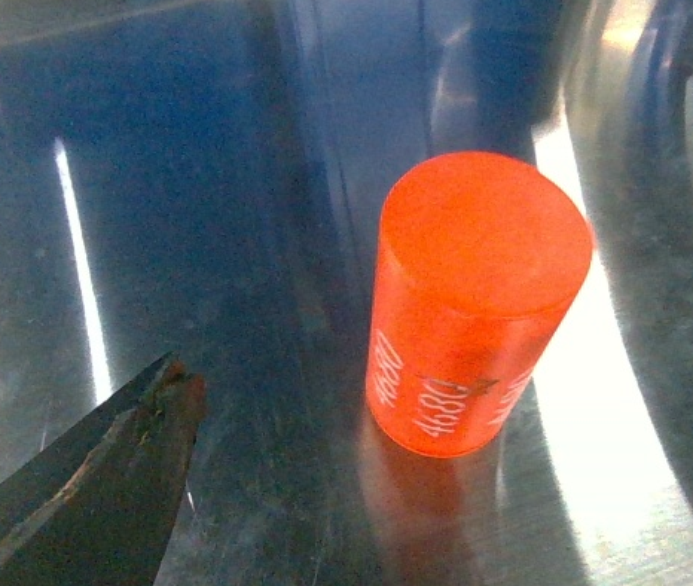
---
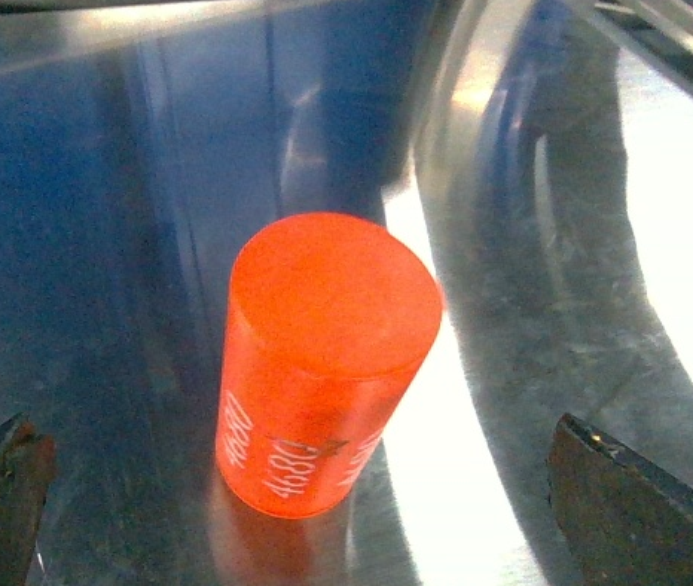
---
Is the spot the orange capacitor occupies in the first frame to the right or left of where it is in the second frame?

right

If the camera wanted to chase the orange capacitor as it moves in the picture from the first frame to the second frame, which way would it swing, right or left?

left

